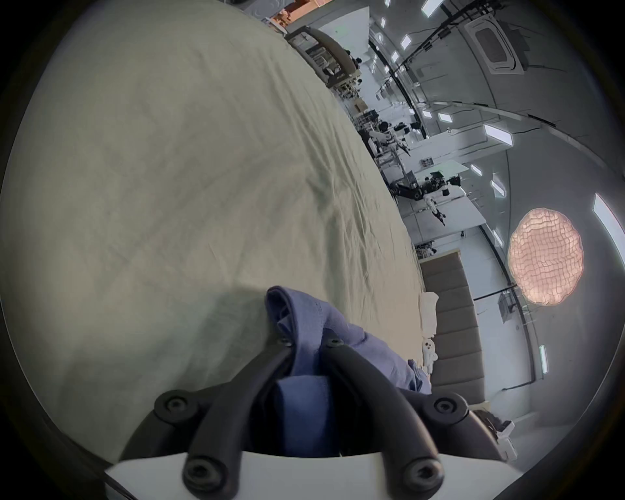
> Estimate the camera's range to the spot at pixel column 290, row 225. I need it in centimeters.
15.2cm
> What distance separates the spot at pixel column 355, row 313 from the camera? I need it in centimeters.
20.5cm
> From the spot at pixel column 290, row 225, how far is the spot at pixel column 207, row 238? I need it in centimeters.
7.5cm
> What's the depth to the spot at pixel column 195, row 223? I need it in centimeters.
8.6cm
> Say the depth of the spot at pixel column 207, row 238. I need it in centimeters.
9.0cm
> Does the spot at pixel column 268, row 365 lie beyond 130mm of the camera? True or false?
false
